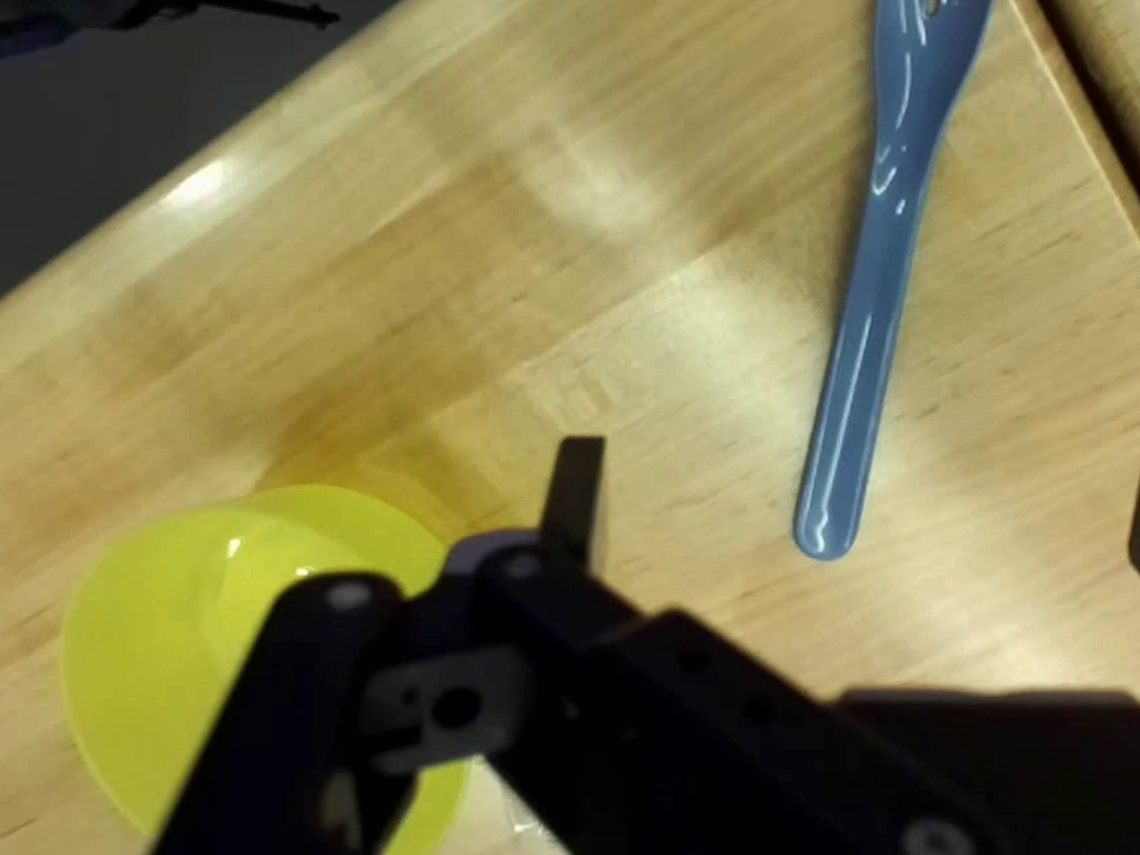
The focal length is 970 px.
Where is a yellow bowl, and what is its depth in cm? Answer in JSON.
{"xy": [154, 656], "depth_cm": 29.3}
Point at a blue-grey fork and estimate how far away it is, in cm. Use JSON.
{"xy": [889, 246], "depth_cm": 24.3}
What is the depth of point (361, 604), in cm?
10.5
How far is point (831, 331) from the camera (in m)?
0.26
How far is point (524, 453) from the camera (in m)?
0.28
